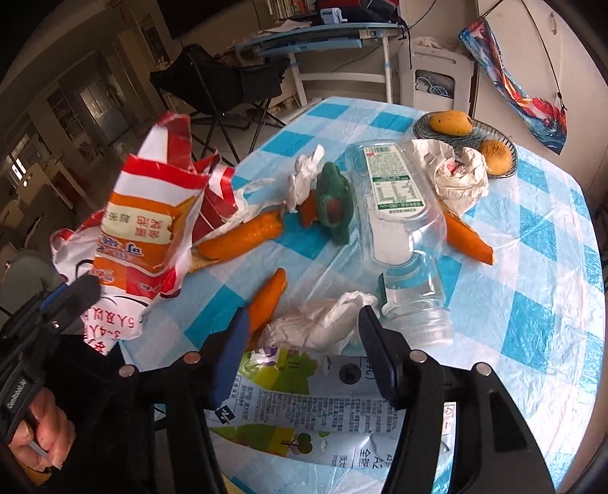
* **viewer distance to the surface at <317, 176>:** 16.8 cm.
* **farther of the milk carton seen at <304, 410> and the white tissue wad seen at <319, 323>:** The white tissue wad.
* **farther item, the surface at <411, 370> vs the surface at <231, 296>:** The surface at <231, 296>.
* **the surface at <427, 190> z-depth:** 13.1 cm.
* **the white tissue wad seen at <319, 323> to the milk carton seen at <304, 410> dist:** 4.8 cm.
